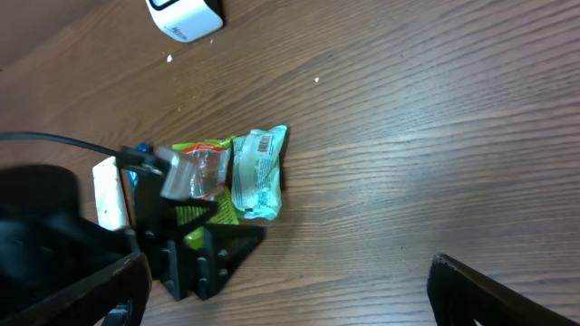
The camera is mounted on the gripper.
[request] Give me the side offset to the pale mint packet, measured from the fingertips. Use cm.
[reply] left 4.1 centimeters
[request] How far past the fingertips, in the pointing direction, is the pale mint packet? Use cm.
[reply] 25.4 centimeters
